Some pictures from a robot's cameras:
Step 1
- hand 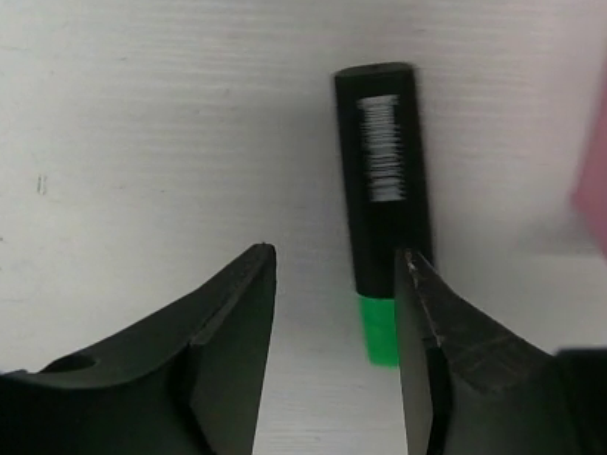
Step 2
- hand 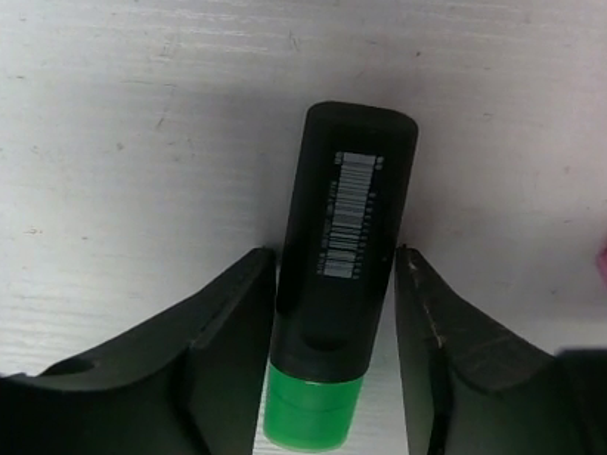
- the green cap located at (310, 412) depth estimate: 157 millimetres
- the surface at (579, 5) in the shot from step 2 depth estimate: 108 millimetres
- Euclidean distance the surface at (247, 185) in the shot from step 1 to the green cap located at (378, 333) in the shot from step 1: 67 millimetres
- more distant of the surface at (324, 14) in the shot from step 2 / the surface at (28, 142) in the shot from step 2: The surface at (28, 142) in the shot from step 2
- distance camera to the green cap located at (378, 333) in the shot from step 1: 199 millimetres
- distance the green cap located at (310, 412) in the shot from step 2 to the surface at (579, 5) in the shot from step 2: 117 millimetres
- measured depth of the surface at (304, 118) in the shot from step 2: 128 millimetres
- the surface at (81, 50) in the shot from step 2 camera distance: 122 millimetres
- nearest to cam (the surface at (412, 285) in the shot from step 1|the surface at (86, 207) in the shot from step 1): The surface at (412, 285) in the shot from step 1
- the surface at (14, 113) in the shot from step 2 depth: 131 millimetres
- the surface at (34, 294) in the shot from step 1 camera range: 215 millimetres
